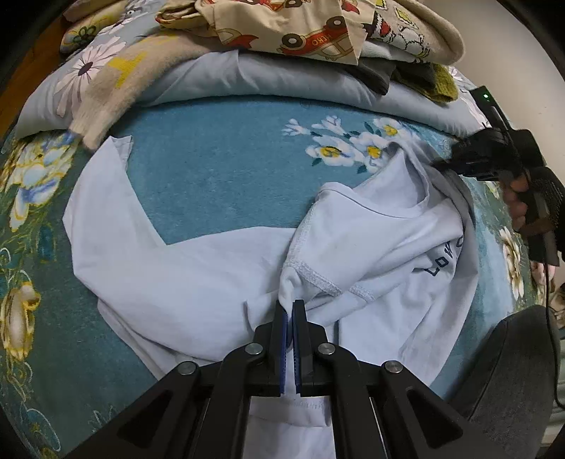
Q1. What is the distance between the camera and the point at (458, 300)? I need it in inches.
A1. 6.4 in

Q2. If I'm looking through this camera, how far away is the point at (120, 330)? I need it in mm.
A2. 111 mm

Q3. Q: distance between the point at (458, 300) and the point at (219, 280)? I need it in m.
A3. 0.222 m

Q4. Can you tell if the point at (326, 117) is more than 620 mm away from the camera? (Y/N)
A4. N

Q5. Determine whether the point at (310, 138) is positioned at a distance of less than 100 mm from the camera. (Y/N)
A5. N

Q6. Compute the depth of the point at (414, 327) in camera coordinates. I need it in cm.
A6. 15.4 cm

